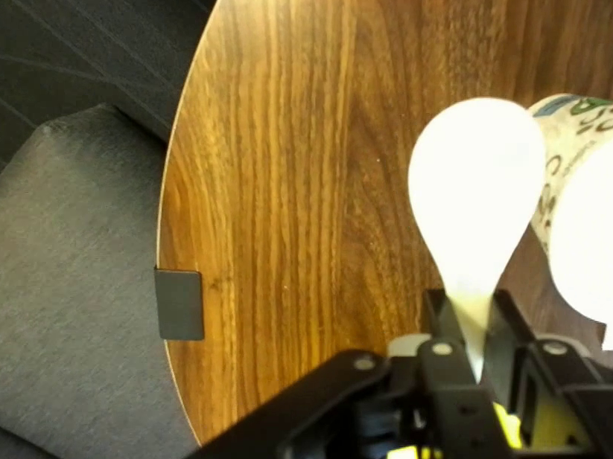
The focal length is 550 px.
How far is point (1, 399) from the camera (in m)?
1.13
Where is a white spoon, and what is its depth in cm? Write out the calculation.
Location: (478, 178)
Endpoints: (408, 190), (521, 238)
Span in pixels = √((521 - 408)² + (238 - 190)²) = 123 px
Physical span ≈ 3.6 cm
Distance = focal length · physical span / span in pixels = 550 · 3.6 / 123 = 16.1 cm
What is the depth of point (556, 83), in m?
0.29
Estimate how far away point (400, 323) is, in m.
0.36
